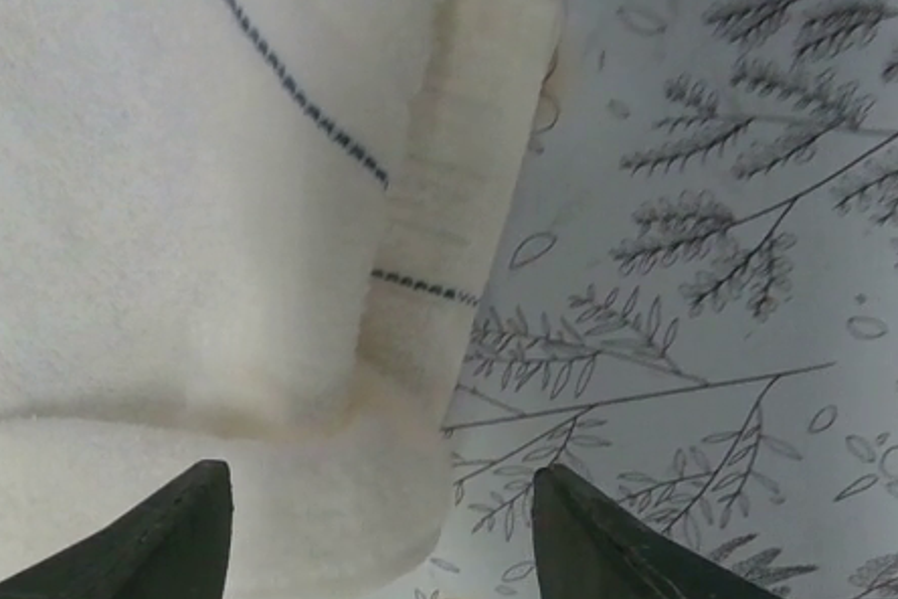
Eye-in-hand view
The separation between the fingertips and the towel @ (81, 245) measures 4.8 inches.
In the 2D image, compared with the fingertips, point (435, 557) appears lower.
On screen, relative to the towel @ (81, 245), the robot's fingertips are lower.
